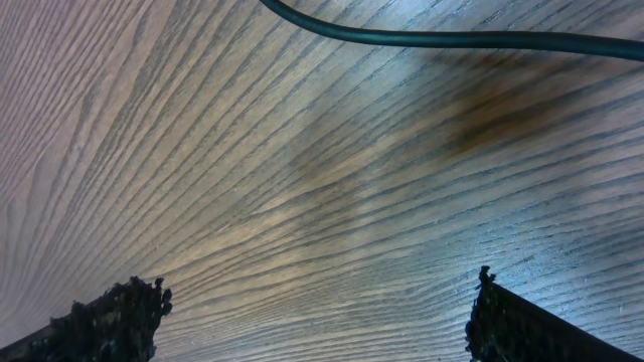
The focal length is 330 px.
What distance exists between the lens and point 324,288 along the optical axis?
187 mm

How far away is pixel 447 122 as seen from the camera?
13.1 cm

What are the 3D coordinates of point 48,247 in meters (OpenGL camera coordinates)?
(-0.251, -0.063, -0.300)

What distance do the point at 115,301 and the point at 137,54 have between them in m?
0.154

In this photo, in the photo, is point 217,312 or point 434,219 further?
point 217,312

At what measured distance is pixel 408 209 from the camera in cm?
15.1

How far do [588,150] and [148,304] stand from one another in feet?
0.502

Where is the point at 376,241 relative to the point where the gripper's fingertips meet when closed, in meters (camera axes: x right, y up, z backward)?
(0.029, 0.004, -0.068)

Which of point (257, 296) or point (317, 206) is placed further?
point (257, 296)

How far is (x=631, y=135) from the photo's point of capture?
0.110 meters

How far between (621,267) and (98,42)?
278 mm

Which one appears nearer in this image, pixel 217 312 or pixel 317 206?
pixel 317 206

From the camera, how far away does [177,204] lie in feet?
0.689

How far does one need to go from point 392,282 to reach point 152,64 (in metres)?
0.174

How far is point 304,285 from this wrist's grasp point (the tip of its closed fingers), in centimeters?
10.1

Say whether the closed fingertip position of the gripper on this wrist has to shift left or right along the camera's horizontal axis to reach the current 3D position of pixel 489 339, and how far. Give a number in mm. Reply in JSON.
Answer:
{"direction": "right", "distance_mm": 46}

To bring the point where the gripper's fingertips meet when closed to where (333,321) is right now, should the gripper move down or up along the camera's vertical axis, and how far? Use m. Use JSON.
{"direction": "down", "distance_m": 0.049}

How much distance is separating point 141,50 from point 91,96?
0.191ft

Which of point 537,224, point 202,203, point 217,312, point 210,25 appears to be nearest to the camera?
point 537,224

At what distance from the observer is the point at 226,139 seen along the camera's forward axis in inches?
6.96

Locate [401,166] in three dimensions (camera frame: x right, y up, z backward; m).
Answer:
(0.037, 0.006, -0.145)

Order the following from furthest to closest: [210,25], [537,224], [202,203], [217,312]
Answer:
[217,312] → [202,203] → [210,25] → [537,224]

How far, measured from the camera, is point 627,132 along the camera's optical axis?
0.110 m

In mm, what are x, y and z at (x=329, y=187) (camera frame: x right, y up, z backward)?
(5, -4, -163)

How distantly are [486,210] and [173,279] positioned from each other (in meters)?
0.215

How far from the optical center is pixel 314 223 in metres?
0.174

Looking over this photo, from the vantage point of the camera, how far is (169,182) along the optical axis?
0.675 ft
